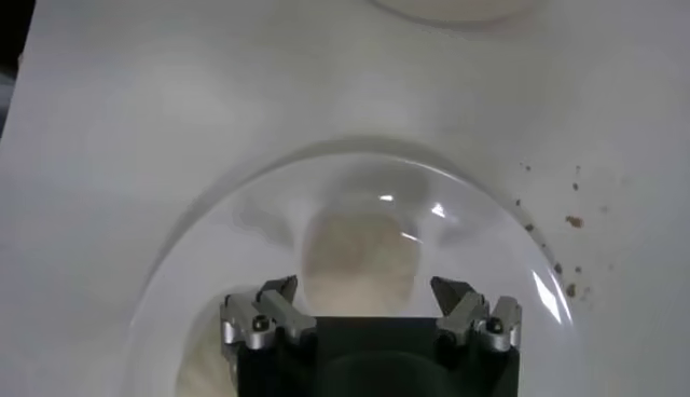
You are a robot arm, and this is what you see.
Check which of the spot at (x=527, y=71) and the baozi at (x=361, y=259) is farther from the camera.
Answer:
spot at (x=527, y=71)
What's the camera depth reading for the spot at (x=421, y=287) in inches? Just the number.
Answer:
10.6
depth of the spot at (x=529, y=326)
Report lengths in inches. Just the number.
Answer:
10.7
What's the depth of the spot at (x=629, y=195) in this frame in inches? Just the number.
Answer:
11.9
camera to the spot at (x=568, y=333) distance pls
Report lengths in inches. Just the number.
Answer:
10.6
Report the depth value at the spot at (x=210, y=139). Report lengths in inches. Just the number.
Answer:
10.6
